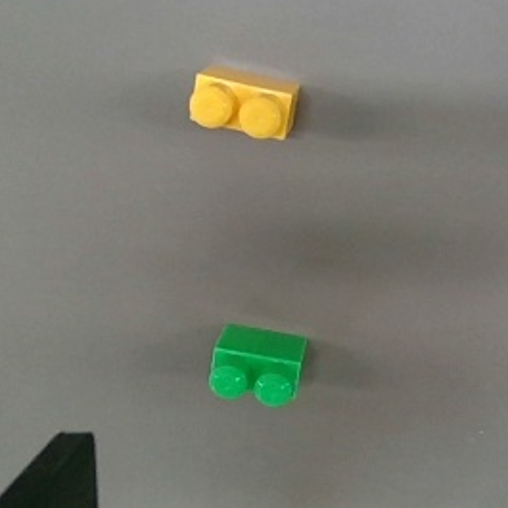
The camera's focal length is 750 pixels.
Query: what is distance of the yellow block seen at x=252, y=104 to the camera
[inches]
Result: 18.4
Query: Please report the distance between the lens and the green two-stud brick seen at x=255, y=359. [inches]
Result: 20.8
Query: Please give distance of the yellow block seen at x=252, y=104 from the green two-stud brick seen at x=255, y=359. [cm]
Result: 18.5
